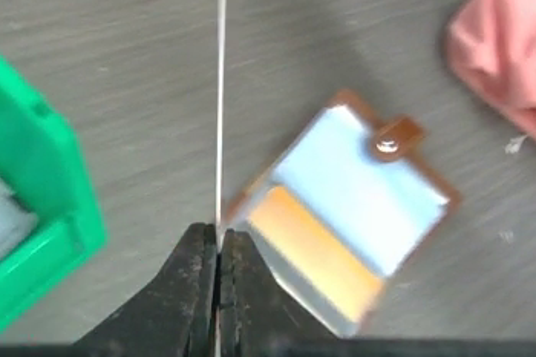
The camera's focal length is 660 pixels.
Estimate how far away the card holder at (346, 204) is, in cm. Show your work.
True size ≈ 9.9 cm
Edge pixels: (289, 146), (406, 259)
Size in the image = √((406 − 289)² + (259 − 146)²) = 163 px
Depth = focal length × true size / size in the image = 660 × 9.9 / 163 = 40.1 cm
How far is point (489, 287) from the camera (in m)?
0.443
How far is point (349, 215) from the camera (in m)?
0.396
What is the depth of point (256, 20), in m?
0.457
